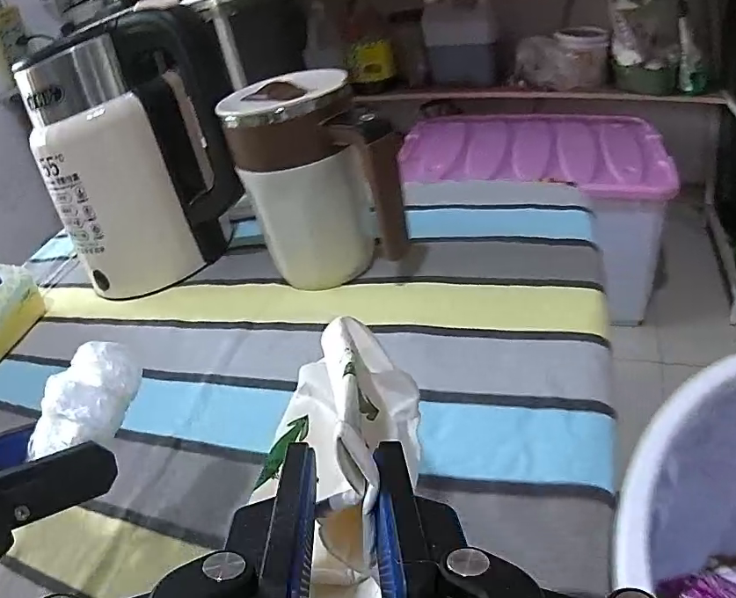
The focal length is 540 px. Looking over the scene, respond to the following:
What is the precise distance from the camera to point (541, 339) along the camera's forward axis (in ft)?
0.973

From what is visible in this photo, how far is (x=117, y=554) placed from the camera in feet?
0.734

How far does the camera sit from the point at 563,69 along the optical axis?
1.020 m

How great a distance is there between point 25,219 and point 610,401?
60.99 inches

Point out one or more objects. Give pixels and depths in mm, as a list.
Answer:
- pink-lidded storage box (535, 157): 947 mm
- bin (650, 465): 209 mm
- plastic wrap (91, 390): 163 mm

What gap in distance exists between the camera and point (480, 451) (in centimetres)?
24.3

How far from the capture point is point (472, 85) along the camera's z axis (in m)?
1.144

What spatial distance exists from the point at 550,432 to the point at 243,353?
0.634ft

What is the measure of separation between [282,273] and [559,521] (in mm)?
257

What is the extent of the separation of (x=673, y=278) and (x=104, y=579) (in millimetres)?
1228

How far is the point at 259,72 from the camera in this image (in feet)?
3.618

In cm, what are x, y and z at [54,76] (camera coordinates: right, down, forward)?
(-22.9, -16.9, 32.9)

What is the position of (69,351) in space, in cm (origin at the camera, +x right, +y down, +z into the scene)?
(-23.3, 3.9, 37.7)

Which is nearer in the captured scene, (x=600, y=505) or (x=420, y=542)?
(x=420, y=542)

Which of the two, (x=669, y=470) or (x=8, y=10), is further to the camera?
(x=8, y=10)

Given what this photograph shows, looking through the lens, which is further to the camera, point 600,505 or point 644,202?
point 644,202

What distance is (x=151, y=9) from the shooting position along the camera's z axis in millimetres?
310

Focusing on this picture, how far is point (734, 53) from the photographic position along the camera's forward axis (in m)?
0.888
